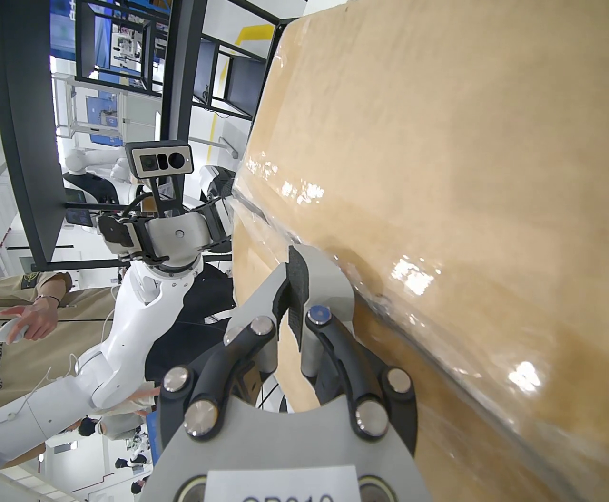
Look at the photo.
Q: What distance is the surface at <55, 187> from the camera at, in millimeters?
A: I'd say 613 millimeters.
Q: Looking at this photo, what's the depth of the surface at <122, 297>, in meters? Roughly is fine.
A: 0.38 meters.
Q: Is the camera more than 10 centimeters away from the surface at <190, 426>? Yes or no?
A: No
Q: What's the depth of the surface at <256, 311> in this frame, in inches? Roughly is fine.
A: 4 inches.
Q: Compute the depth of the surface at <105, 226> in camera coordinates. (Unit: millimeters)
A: Roughly 165 millimeters from the viewpoint.
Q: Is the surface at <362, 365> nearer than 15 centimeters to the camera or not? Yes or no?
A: Yes
